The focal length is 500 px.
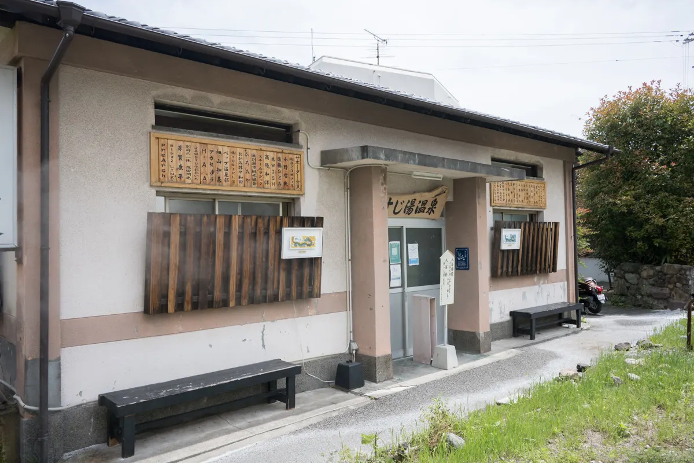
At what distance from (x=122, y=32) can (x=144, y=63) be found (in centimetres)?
77

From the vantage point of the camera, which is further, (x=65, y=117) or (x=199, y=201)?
(x=199, y=201)

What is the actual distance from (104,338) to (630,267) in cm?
1417

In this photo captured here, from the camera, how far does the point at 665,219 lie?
13.2 metres

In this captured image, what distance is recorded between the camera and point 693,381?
5.92 metres

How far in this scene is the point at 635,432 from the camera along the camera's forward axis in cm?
473

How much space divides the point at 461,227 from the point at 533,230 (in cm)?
230

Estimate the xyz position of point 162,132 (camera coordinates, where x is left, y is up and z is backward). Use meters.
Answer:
(2.03, 1.09, -5.47)

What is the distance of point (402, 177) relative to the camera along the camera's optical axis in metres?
8.28

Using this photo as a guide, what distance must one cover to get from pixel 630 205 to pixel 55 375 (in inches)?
551

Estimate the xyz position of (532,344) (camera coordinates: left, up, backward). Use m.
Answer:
(-3.53, -2.14, -9.48)

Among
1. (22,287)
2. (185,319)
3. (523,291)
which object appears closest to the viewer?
(22,287)

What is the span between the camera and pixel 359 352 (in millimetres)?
7195

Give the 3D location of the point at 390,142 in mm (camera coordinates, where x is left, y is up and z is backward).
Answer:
(-680, 1401, -7859)

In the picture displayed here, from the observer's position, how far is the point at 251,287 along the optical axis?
610 cm

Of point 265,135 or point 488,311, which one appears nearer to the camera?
point 265,135

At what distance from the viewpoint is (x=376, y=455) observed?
14.2ft

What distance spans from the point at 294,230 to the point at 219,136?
1480mm

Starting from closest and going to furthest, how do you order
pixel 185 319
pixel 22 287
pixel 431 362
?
1. pixel 22 287
2. pixel 185 319
3. pixel 431 362

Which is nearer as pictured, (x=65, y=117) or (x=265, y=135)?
(x=65, y=117)

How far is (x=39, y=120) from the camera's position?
468cm

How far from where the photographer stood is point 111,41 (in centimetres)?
514

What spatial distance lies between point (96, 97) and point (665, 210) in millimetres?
13784
